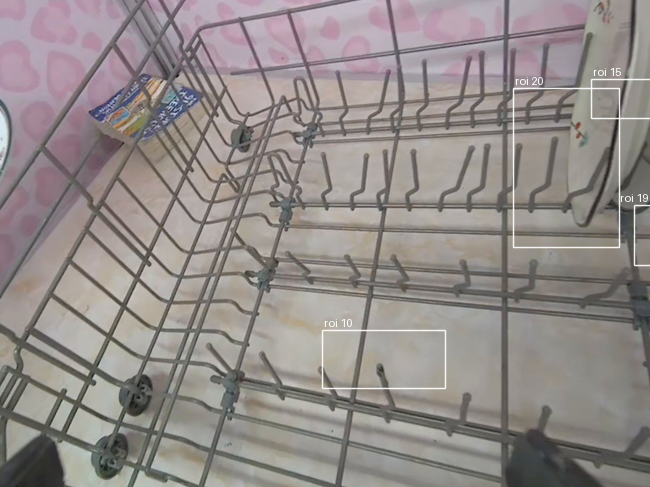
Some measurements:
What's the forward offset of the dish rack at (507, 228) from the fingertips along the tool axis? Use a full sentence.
Moving straight along its axis, the tool tip reaches the level of the dish rack at (507, 228) after 11.8 in.

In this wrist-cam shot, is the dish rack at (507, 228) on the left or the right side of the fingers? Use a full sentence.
The dish rack at (507, 228) lies to the gripper's right.

